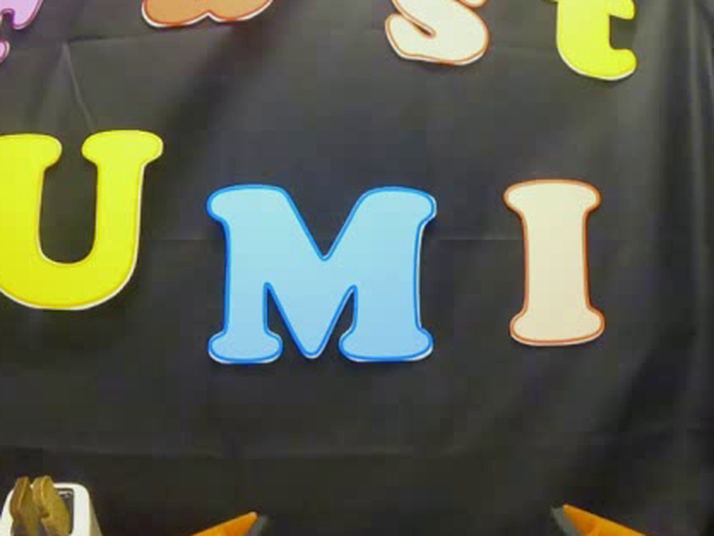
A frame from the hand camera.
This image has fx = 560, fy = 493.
Operator: Which is further off, the surface at x=692, y=16 or the surface at x=148, y=84?
Robot: surface at x=692, y=16
Operator: Which is further off, the surface at x=550, y=69 or the surface at x=60, y=473?
Robot: surface at x=550, y=69
Operator: depth from camera for the surface at x=584, y=209
Use cm.
Robot: 83.4
Operator: What is the direct line distance between the surface at x=584, y=209 and the surface at x=148, y=84 (cm)?
Robot: 72.4
Operator: What distance separates the surface at x=692, y=16 from the surface at x=497, y=194 (cm)?
Robot: 69.3
Operator: How far is the surface at x=497, y=199 from me, looking through this camera (cm)?
Robot: 83.5
Operator: What distance is the surface at x=497, y=194 from the camera at (cm)?
Robot: 83.6
